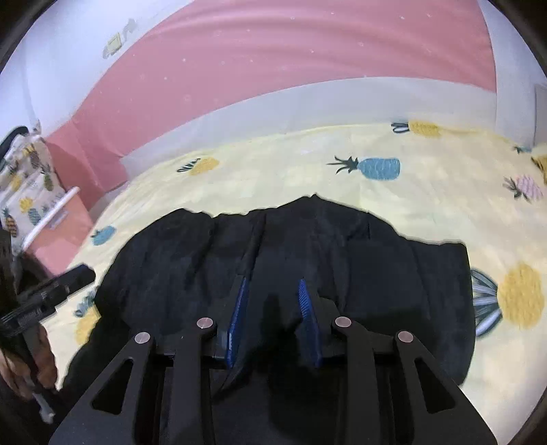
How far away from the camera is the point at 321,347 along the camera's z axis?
6.1cm

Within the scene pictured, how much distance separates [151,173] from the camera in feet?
2.493

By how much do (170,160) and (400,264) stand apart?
2.900 ft

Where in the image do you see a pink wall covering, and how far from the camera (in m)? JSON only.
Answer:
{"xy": [274, 62], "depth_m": 0.486}

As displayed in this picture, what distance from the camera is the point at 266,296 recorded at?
0.478 feet

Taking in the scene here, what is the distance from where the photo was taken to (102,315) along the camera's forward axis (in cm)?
18.4

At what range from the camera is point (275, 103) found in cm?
58.0

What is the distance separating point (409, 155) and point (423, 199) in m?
0.173

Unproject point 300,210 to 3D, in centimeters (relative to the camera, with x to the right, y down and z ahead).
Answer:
(3.0, -2.1, 22.3)

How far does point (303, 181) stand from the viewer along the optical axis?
44.4 cm

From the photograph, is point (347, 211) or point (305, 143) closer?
point (347, 211)

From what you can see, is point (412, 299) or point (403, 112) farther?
point (403, 112)

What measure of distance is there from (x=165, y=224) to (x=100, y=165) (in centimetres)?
112.8

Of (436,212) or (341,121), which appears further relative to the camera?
(341,121)

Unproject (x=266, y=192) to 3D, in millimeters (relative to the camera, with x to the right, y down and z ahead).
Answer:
(-13, -80, 452)

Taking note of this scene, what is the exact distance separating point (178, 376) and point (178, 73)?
0.834 m

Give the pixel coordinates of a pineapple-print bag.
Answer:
(24,185)

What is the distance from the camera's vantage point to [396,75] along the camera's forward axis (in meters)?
0.418

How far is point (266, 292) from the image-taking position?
148 millimetres
